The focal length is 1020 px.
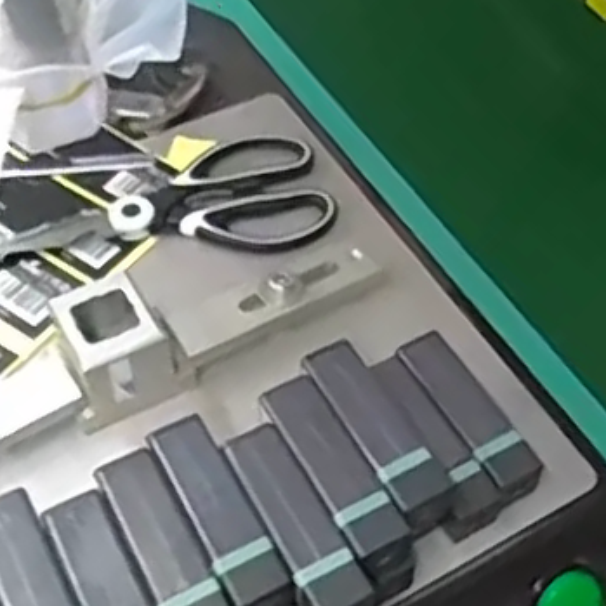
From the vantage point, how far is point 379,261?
1.832 feet

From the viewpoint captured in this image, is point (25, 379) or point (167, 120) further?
point (167, 120)

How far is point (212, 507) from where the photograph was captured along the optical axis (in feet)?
1.37

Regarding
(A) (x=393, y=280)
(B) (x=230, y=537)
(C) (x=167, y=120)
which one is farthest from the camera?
(C) (x=167, y=120)

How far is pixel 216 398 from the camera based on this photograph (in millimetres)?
523

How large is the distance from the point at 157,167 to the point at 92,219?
2.25 inches

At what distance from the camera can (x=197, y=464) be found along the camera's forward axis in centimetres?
43.1

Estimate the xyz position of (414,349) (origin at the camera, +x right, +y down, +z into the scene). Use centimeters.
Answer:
(5.5, 2.3, 50.1)

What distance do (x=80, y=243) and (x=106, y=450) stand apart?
0.13 metres

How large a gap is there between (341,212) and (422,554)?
214 mm

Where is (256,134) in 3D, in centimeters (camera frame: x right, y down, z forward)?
(-2.8, -10.3, 63.1)

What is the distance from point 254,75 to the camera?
26.57 inches

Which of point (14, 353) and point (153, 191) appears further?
point (153, 191)

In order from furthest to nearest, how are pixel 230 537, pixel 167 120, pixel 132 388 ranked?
pixel 167 120, pixel 132 388, pixel 230 537

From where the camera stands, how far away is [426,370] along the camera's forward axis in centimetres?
49.4

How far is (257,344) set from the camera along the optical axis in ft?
1.76

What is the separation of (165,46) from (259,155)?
9.92 inches

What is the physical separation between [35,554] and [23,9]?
20.7cm

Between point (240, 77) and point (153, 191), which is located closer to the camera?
point (153, 191)

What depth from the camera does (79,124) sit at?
37.8 centimetres

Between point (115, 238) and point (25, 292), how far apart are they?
2.25 inches

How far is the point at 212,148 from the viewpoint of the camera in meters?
0.63

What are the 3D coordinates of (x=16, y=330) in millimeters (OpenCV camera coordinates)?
(-149, 15, 540)
